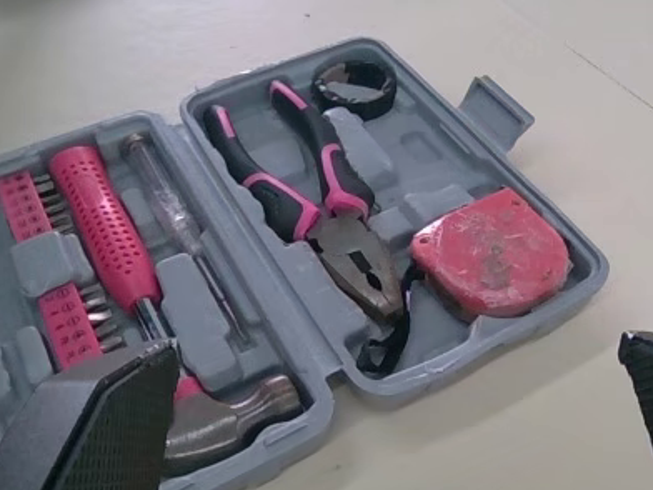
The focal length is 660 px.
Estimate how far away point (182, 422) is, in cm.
23.0
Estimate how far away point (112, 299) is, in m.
0.273
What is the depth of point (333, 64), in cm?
36.3
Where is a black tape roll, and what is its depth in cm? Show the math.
Position in the image: (360, 85)
Edge pixels: (312, 90), (395, 90)
Apparent size = 395 - 312 = 83 px
Physical size ≈ 4.4 cm
Distance = focal length · physical size / apparent size = 660 · 4.4 / 83 = 35.0 cm
